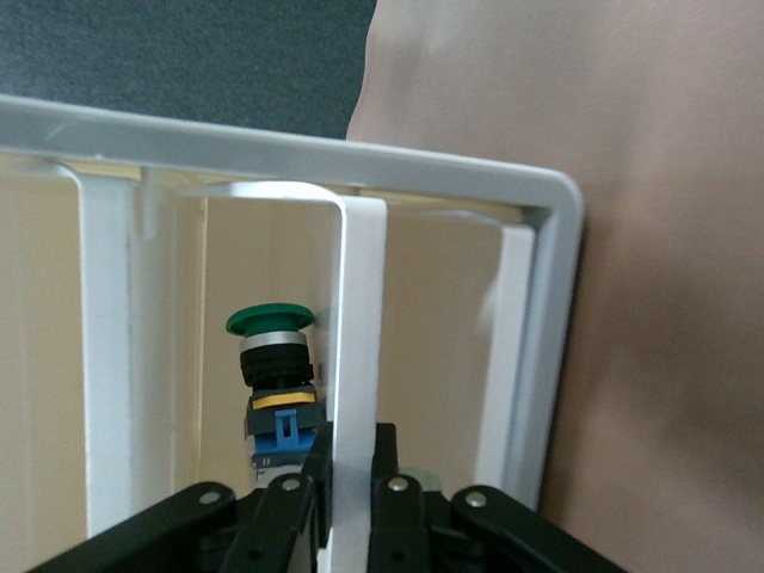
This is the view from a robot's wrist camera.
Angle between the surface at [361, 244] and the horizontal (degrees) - 86 deg
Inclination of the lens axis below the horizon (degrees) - 18 deg
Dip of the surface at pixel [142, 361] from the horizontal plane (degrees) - 27 deg
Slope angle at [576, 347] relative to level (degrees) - 0 deg
